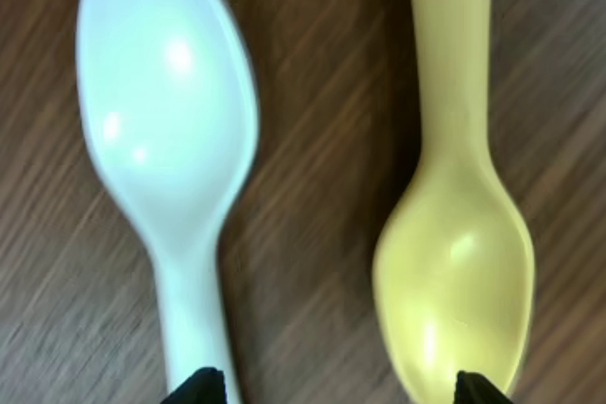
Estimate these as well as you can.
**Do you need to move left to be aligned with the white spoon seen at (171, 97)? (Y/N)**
Y

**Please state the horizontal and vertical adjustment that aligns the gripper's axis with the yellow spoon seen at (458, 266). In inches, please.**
right by 0.9, then up by 0.6

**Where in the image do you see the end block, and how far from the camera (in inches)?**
not in view

